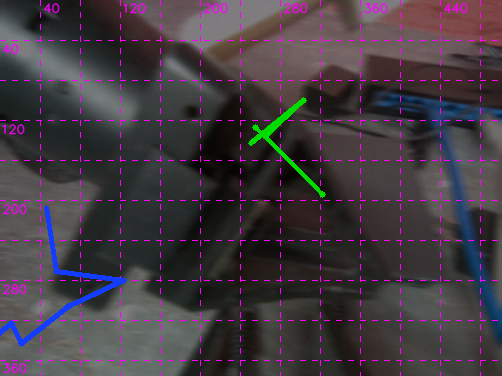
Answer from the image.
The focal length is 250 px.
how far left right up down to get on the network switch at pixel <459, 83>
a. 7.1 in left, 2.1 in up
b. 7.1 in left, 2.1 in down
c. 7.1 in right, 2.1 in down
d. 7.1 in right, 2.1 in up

d

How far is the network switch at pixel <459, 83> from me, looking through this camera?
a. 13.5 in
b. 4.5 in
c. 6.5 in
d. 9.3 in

d

